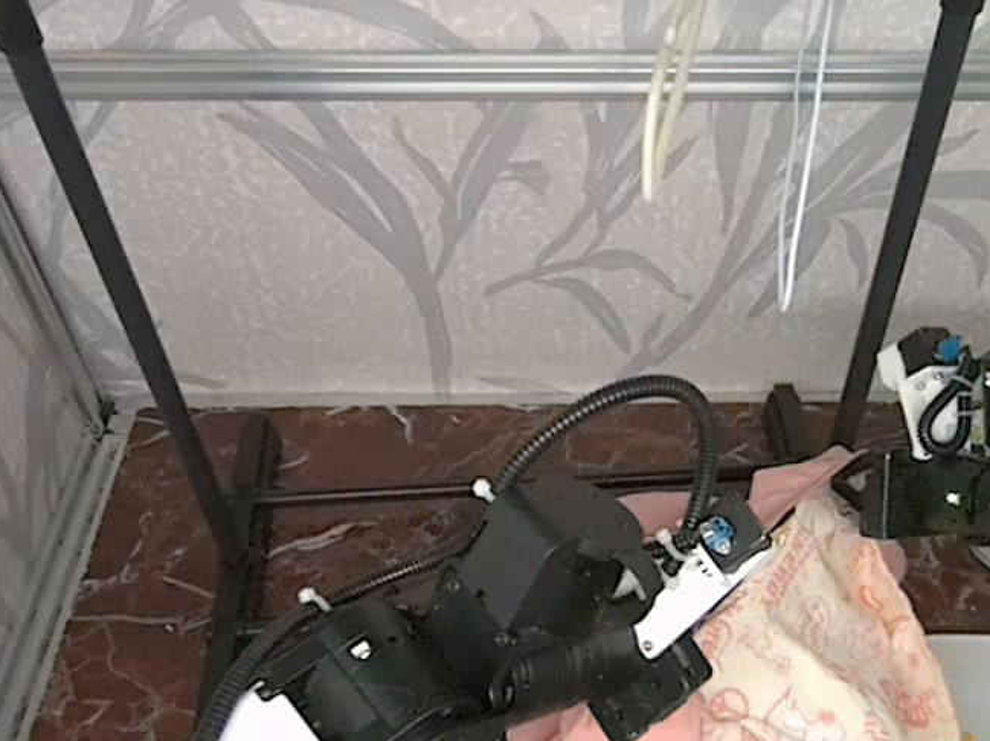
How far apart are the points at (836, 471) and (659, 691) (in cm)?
31.8
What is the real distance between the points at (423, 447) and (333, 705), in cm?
74.9
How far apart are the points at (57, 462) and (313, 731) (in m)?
0.900
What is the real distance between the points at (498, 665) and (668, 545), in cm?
10.8
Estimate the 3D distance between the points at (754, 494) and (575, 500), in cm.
35.5
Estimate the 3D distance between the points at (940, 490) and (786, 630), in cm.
14.3
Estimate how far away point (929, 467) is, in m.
0.783
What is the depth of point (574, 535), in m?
0.490
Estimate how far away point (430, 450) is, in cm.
119.8
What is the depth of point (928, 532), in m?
0.784
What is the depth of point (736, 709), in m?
0.774
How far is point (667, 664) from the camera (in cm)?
59.1
